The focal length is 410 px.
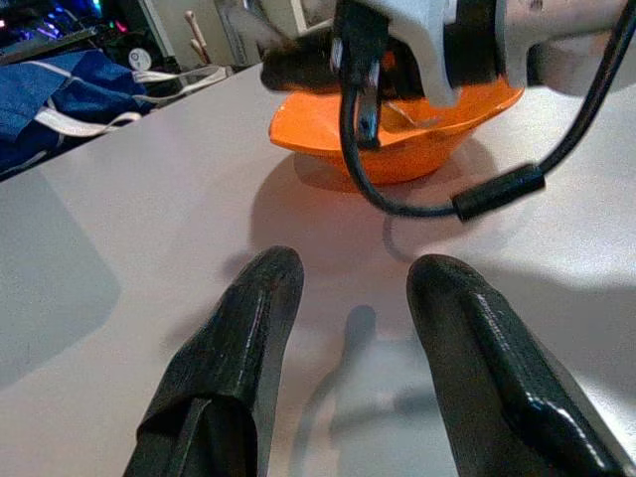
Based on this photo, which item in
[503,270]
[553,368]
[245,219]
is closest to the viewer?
[553,368]

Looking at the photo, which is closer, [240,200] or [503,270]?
[503,270]

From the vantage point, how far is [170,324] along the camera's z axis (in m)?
0.248

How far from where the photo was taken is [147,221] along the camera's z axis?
1.198 ft

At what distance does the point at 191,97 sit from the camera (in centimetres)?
70.9

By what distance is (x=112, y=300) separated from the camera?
28.1 cm

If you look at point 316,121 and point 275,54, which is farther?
point 316,121

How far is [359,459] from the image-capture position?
0.158m

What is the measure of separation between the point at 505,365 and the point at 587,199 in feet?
0.765

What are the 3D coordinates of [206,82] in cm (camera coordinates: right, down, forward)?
(-23.0, -31.5, 81.6)

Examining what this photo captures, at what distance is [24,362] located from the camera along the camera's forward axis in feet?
0.825

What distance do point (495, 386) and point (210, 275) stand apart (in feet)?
0.784

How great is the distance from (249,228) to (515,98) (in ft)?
0.673

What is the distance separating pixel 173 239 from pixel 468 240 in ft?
0.735

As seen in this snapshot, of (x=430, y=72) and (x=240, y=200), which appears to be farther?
(x=240, y=200)

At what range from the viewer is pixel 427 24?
15.8cm

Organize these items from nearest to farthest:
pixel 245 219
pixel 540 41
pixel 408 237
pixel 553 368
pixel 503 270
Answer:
pixel 553 368, pixel 540 41, pixel 503 270, pixel 408 237, pixel 245 219

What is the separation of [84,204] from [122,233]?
0.370 feet

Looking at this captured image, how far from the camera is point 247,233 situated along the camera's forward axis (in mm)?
310

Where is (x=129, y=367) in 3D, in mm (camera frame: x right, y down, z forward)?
(-107, 72, 227)

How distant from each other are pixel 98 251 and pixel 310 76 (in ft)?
0.791

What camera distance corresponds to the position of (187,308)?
256mm

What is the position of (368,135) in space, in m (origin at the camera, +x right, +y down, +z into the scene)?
(0.021, -0.045, 0.177)
